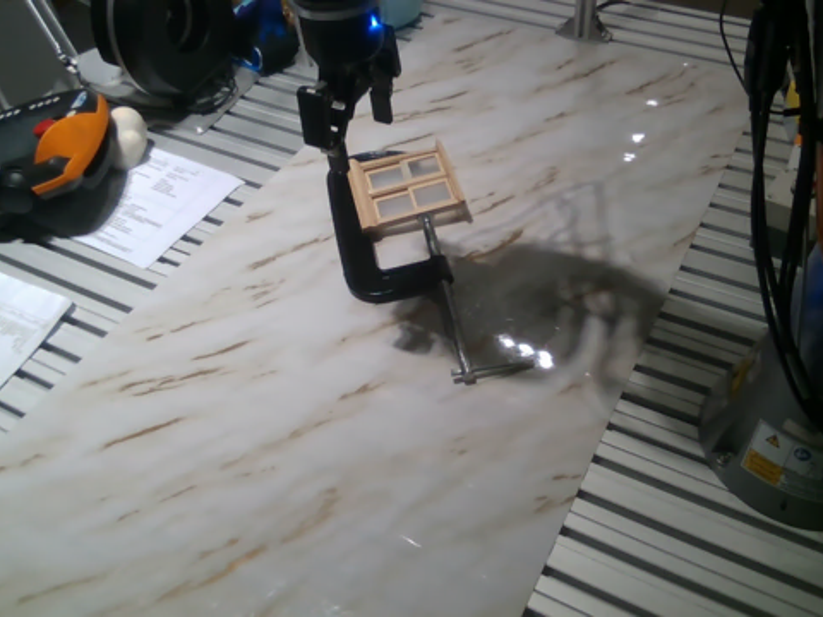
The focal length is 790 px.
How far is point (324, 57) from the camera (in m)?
0.725
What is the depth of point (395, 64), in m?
0.826
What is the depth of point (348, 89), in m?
0.760
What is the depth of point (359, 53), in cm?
72.4
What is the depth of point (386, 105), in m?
0.846
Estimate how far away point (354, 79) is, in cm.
75.7
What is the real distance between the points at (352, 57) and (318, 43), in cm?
3.3
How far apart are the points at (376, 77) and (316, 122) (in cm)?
9.0
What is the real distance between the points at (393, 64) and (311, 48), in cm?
11.7
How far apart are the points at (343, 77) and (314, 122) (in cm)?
5.1
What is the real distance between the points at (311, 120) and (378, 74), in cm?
9.5
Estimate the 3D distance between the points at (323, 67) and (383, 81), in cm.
8.6
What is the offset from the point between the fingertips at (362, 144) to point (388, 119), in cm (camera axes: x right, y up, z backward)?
2.6, 3.2, -1.9
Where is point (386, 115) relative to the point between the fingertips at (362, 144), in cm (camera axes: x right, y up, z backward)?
2.4, 3.5, -1.6
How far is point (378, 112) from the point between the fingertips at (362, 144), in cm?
4.6
